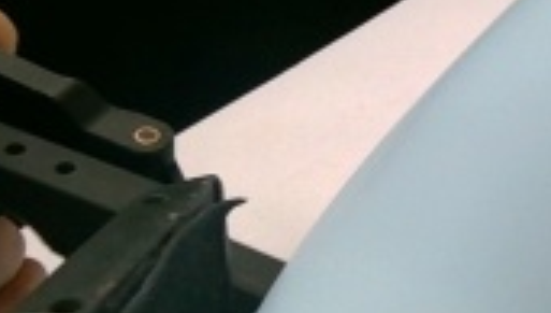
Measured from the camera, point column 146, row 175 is 12 cm away.
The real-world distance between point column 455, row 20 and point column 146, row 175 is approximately 38 cm.
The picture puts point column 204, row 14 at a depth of 115 cm.
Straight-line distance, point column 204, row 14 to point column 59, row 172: 106 cm.
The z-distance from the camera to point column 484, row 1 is 47 cm.
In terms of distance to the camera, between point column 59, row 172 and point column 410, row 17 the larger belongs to point column 410, row 17.
